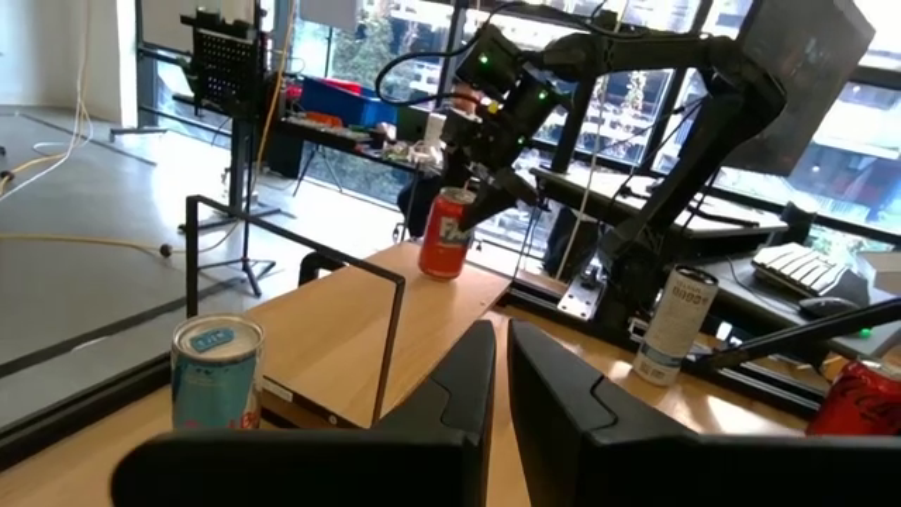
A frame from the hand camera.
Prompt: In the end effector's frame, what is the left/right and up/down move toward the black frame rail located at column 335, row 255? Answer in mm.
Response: left by 96 millimeters, down by 54 millimeters

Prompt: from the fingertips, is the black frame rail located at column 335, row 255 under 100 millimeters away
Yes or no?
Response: no

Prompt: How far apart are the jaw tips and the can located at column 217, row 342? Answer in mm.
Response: 229 millimeters

